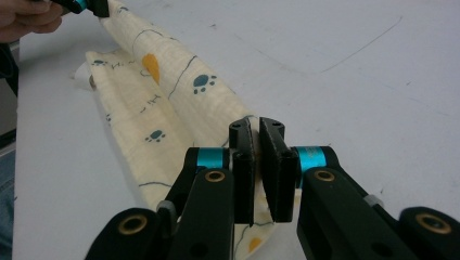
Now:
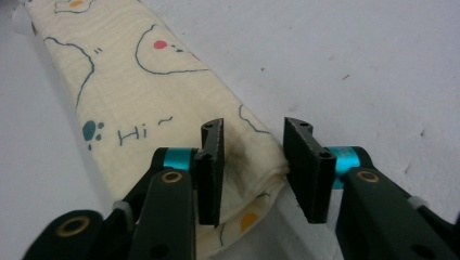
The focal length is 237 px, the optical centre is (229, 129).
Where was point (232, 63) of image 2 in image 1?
hidden
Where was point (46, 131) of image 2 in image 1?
[99, 171]
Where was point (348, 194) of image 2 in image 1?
on the gripper
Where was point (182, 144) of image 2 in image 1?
hidden
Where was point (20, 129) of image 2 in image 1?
[78, 168]
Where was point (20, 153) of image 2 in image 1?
[77, 187]
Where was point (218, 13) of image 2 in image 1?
[237, 88]
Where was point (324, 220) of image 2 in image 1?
on the gripper
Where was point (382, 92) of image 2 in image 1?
[355, 158]
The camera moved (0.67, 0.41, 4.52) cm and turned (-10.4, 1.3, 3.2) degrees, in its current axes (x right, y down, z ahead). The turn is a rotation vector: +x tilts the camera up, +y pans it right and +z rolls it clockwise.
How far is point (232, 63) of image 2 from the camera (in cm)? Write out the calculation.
Same point in image 1: hidden, so can't triangulate
Estimated depth ≈ 14.1 cm
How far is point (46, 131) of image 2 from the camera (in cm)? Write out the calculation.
Same point in image 1: (99, 171)
Lens distortion: small
With the camera's turn undone = (99, 171) rotated by (10.4, -1.3, -3.2) degrees = (96, 135)
Shift in x = 96 − 46 = 50 px
Pixels from centre = 96 − 229 = -133 px
Depth = (focal length × move right − pixels from centre × move ahead) / shift = (237 × 0.67 − (-133) × 4.52) / 50 = (158.79 − (-601.16)) / 50 = 759.95 / 50 = 15.2 cm
